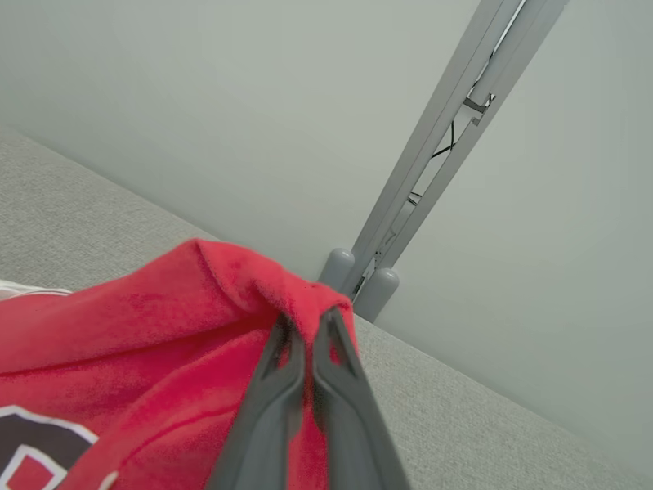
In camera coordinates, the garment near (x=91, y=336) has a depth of 12 cm.
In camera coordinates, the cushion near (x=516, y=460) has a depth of 27 cm.
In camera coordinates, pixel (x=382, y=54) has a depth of 46 cm.
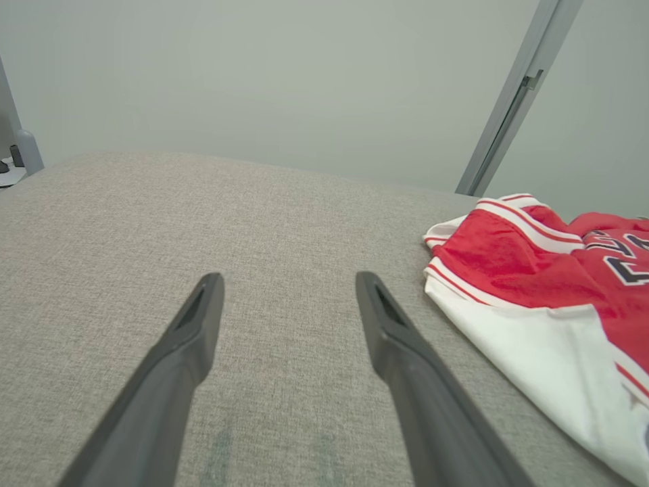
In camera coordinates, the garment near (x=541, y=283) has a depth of 24 cm.
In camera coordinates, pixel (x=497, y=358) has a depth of 20 cm.
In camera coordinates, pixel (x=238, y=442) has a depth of 15 cm.
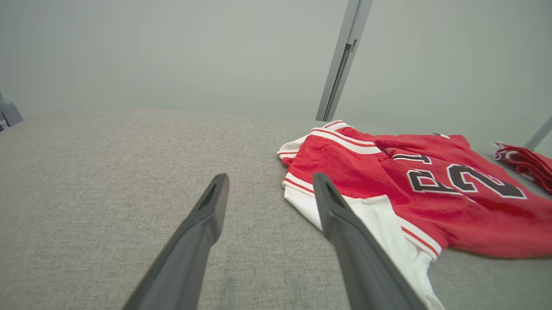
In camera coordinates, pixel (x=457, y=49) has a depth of 65 cm.
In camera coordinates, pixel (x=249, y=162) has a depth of 27 cm.
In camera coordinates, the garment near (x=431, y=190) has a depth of 22 cm.
